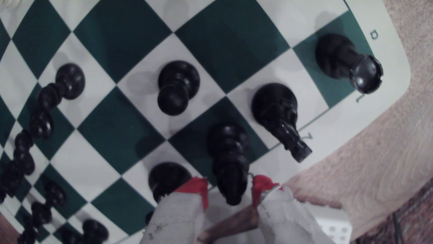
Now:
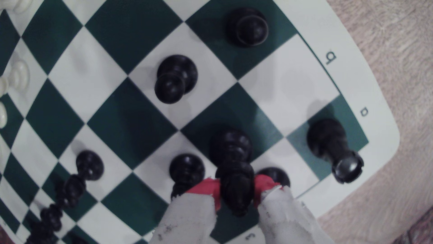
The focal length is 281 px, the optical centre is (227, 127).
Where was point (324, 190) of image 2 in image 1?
[334, 120]
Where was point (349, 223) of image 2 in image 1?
[359, 171]
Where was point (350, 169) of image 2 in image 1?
[370, 74]
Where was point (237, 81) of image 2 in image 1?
out of view
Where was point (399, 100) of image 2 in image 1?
[408, 32]
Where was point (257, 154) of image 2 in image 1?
[259, 66]
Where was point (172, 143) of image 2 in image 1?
[162, 48]
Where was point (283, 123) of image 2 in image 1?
[289, 32]
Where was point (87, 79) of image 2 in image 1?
out of view
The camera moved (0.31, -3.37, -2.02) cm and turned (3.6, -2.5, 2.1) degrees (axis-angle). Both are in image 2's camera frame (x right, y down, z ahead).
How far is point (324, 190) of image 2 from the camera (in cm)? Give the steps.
In image 1: (334, 120)
Lens distortion: too large to triangulate
Depth ≈ 15.1 cm
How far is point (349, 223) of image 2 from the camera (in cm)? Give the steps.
In image 1: (359, 171)
Lens distortion: too large to triangulate
Depth ≈ 16.6 cm
